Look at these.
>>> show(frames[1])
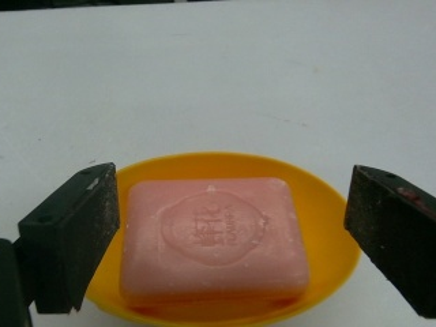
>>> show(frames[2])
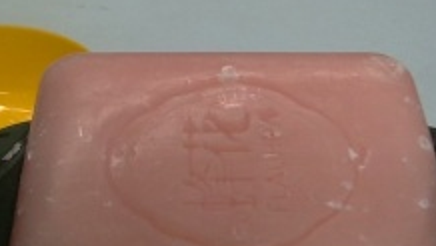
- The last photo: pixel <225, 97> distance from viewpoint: 7.5 centimeters
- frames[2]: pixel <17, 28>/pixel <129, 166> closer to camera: pixel <129, 166>
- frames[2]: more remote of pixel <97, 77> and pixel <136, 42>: pixel <136, 42>
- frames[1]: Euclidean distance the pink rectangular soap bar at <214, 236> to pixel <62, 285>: 6.8 centimeters
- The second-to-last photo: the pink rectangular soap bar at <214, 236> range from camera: 12.2 centimeters
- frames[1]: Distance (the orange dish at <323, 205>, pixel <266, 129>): 9.8 centimeters
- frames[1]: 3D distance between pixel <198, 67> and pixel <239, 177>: 14.5 centimeters
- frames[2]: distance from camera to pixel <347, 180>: 7.3 centimeters
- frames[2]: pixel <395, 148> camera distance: 7.6 centimeters
